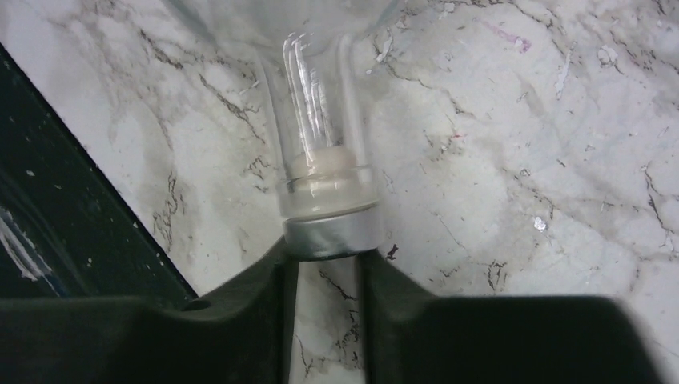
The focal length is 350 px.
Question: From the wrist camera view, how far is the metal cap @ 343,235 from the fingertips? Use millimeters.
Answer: Approx. 37 millimeters.

